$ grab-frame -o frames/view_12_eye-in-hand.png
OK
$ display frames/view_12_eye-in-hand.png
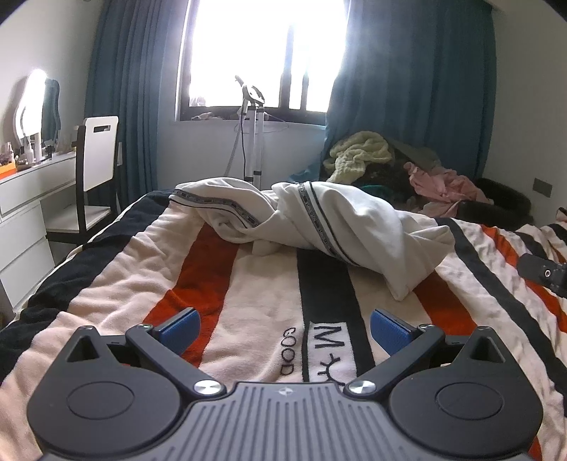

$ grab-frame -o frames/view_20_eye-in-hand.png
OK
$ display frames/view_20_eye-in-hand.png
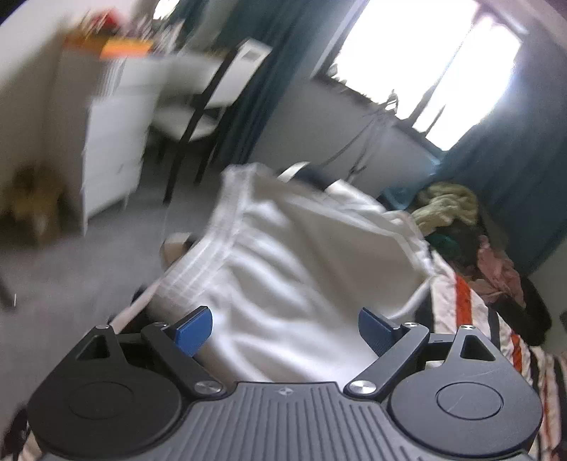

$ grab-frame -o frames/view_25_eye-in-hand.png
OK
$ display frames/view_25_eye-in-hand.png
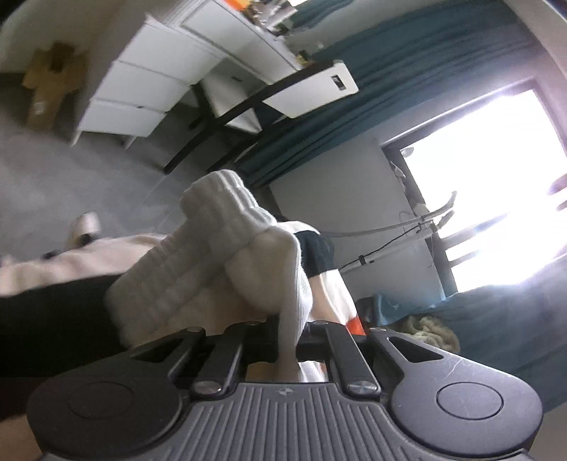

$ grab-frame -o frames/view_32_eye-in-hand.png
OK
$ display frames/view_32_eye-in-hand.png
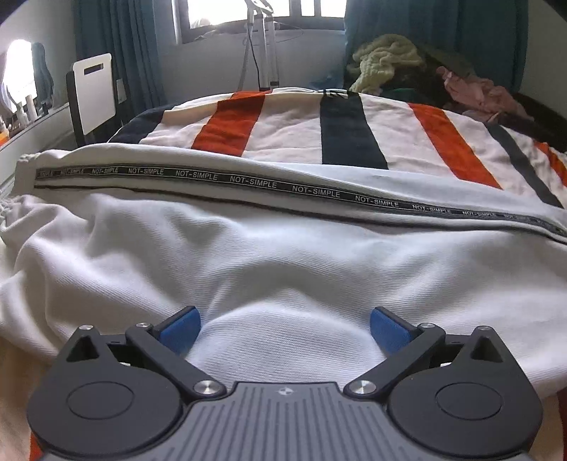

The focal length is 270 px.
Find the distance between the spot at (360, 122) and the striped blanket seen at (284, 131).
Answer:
6.2 in.
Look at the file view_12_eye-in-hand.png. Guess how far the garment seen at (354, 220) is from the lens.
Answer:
17.5 in.
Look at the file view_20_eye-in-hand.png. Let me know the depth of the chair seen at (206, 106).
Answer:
42.6 in.
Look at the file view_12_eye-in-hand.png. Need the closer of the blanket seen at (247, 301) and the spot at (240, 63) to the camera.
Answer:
The blanket seen at (247, 301).
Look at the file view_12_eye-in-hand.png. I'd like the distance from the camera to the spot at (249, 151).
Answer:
64.8 in.
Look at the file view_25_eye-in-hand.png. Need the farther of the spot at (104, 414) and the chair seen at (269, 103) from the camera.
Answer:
The chair seen at (269, 103).
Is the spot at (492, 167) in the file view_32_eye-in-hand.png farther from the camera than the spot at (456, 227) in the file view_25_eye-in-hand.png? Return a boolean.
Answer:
False
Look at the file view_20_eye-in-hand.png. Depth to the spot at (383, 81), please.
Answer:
61.6 in.
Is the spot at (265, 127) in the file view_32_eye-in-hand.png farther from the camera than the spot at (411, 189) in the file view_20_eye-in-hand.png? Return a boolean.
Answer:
False
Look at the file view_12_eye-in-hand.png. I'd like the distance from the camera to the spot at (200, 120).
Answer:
63.8 in.
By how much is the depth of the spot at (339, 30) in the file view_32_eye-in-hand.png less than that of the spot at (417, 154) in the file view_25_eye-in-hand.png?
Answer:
14.0 in.
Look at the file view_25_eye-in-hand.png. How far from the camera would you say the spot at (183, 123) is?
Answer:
58.1 in.
